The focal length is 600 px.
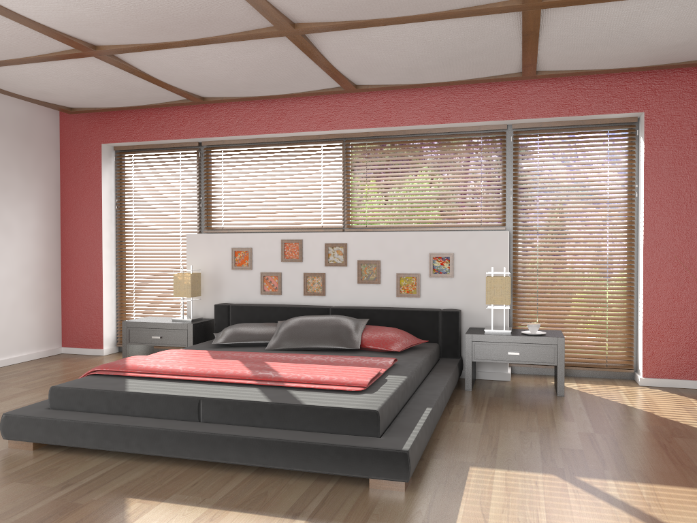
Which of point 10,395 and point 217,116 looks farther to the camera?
point 217,116

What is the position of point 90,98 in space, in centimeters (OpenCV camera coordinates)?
(-216, -137, 506)

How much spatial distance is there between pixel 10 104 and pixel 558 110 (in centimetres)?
482

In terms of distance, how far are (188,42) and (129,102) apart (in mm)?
1748

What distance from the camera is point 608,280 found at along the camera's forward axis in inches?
192

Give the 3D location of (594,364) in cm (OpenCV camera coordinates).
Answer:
(201, 84, 493)

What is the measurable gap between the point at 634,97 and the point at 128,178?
15.3 feet

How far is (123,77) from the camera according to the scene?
180 inches

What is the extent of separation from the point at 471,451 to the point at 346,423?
762 millimetres

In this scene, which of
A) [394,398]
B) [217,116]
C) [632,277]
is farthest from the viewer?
[217,116]

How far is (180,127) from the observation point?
5.73m

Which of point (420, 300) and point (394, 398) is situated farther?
point (420, 300)

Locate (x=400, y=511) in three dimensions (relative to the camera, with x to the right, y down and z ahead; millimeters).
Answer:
(209, 1002, 2424)

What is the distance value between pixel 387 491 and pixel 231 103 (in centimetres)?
404

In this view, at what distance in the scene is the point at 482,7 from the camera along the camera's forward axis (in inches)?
130

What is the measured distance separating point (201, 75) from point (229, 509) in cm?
315

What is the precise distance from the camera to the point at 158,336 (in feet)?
17.1

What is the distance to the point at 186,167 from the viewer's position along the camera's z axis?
19.4ft

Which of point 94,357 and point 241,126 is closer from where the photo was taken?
point 241,126

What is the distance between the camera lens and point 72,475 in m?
2.81

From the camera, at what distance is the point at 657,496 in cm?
256

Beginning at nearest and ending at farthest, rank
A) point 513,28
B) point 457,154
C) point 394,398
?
point 394,398, point 513,28, point 457,154

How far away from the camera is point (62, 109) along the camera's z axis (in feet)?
18.5
